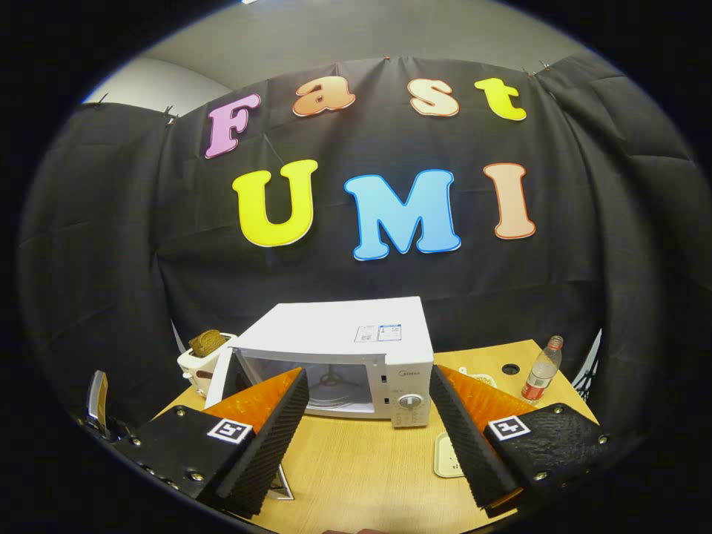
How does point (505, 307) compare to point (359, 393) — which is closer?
point (359, 393)

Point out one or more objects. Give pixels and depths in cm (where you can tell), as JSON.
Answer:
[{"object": "plate", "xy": [443, 454]}, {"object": "microwave", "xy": [343, 334], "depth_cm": 44.8}]

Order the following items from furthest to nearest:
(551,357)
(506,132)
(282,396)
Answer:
(506,132)
(551,357)
(282,396)

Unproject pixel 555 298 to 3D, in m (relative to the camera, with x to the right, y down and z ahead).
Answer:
(0.747, 0.131, 0.647)

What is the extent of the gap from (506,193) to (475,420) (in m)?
0.81

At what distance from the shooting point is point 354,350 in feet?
1.26

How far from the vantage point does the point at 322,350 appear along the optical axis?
0.39 m

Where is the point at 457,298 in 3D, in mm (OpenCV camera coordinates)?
(334, 118, 728)

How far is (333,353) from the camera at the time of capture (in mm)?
381

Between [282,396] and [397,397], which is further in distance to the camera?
[397,397]

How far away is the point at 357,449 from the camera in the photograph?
0.35 m

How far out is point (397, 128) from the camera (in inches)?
25.80

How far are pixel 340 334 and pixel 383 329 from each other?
0.275 feet

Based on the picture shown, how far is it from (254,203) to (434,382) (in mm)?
795

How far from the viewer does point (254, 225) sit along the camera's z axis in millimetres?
748

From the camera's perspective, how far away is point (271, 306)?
2.655 ft

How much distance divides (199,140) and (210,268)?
62.6 centimetres

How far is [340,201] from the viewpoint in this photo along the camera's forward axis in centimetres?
72.0
